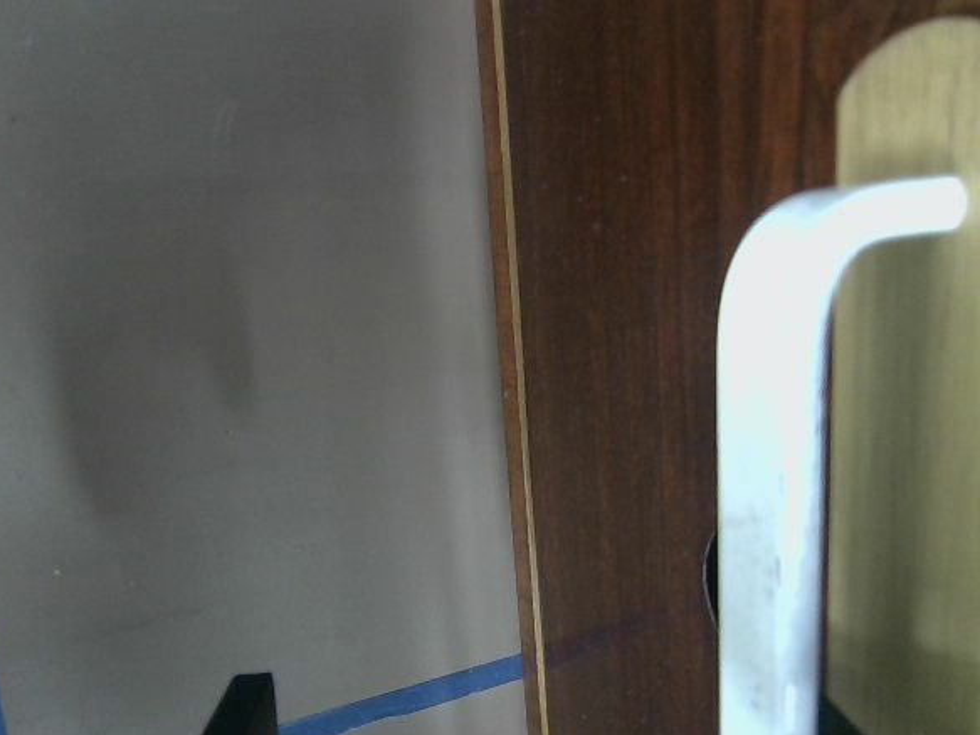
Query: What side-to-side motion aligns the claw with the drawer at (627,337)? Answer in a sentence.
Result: I need to move sideways to line up with the drawer at (627,337), and the move is 1.3 in right.
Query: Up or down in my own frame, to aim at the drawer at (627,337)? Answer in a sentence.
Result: In image space, the end effector points at the drawer at (627,337) after moving up.
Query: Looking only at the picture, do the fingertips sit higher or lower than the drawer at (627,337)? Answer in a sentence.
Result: In the picture, the fingertips appear lower than the drawer at (627,337).
